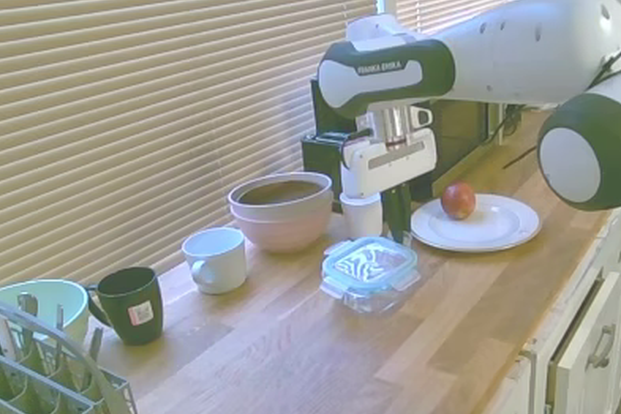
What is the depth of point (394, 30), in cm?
86.5
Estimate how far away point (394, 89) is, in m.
0.73
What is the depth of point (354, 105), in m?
0.80
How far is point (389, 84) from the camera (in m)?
0.73
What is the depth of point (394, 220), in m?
1.01
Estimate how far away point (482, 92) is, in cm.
67.3
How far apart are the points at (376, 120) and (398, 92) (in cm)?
20.8
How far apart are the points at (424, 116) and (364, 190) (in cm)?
16.6
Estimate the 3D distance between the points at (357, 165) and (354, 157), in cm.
1.3
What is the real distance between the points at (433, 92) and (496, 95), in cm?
7.0
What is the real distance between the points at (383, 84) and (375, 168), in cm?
21.7
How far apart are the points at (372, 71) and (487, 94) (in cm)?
15.2
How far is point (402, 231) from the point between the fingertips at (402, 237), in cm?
2.1
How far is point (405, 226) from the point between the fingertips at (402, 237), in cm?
2.2
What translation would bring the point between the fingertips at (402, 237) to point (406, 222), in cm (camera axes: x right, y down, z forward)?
0.8, -2.6, -1.2
